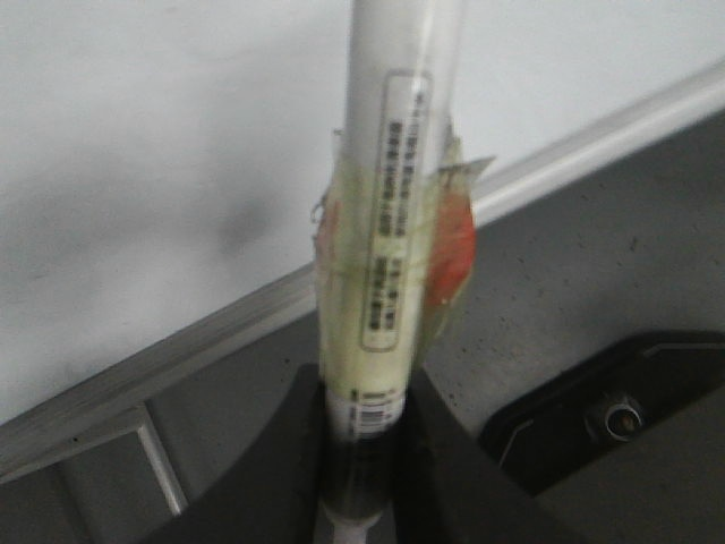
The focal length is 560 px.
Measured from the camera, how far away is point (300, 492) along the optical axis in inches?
2.79

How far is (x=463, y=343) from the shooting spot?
101.3cm

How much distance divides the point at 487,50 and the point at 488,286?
882mm

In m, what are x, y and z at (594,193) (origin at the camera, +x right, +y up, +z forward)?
(0.420, 0.102, 1.024)

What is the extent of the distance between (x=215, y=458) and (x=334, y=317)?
1037 millimetres

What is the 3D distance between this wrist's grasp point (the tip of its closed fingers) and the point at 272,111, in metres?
0.087

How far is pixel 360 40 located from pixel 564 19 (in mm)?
121

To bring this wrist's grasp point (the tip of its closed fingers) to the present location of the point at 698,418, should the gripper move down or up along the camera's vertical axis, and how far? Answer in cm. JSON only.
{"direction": "down", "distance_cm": 19.4}

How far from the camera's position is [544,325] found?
1005 mm

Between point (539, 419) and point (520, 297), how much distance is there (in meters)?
0.222

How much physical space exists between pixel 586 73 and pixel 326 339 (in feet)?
0.462

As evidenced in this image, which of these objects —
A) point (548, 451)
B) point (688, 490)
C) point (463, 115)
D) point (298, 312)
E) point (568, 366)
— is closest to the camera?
point (463, 115)

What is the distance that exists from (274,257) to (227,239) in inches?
0.72

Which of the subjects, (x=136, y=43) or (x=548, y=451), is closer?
(x=136, y=43)

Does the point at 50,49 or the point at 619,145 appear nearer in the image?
the point at 50,49

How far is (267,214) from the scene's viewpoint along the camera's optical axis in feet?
0.591

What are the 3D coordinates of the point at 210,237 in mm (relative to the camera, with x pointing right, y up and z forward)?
(-49, 4, 178)

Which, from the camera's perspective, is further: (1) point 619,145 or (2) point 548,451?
(2) point 548,451

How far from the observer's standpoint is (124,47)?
136mm

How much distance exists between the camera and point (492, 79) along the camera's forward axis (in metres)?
0.176

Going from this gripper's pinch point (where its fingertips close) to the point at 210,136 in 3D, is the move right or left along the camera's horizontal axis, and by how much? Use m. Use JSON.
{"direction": "left", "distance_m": 0.043}

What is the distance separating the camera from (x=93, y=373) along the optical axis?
197mm

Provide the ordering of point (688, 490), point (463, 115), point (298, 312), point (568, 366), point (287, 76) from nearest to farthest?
point (287, 76) → point (463, 115) → point (298, 312) → point (688, 490) → point (568, 366)

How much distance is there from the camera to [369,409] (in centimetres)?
9.5

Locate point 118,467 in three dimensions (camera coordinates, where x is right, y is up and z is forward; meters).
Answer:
(-0.445, -0.396, 1.025)

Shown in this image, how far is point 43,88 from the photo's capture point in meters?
0.137

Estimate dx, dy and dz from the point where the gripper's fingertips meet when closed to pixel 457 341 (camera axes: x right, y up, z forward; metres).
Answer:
(0.170, -0.135, 0.898)
